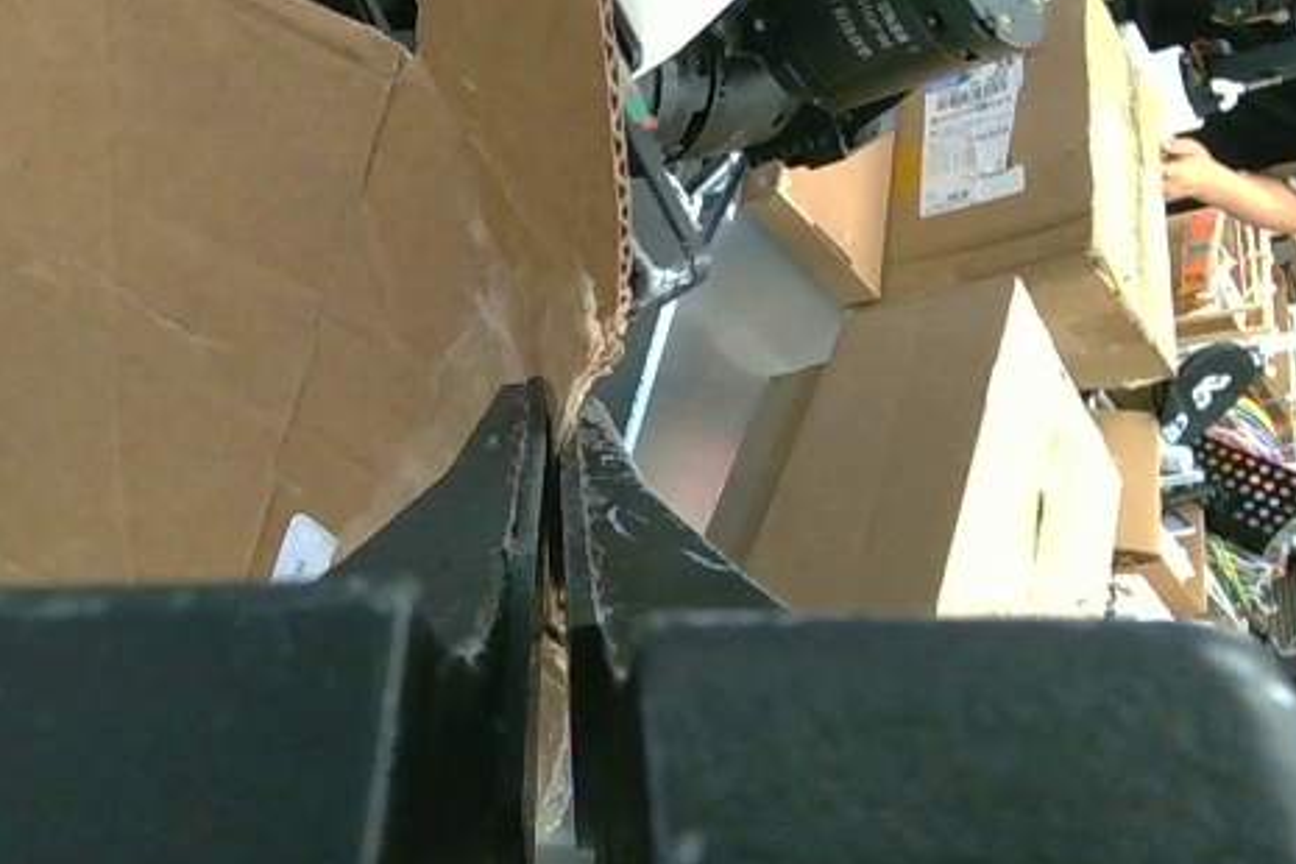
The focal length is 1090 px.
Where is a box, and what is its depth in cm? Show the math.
Location: (1029, 160)
Edge pixels: (892, 203), (1159, 185)
Size in the image = sqrt((1159 - 892)^2 + (203 - 185)^2) = 268 px
Physical size: about 19.8 cm
Depth = focal length * physical size / size in the image = 1090 * 19.8 / 268 = 80.5 cm
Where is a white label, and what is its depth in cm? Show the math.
Location: (968, 112)
Edge pixels: (924, 137), (1011, 135)
Size in the image = sqrt((1011 - 924)^2 + (137 - 135)^2) = 87 px
Physical size: about 6.4 cm
Depth = focal length * physical size / size in the image = 1090 * 6.4 / 87 = 80.2 cm
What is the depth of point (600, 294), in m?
0.126
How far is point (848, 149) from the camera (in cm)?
33.7
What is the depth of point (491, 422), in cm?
12.7
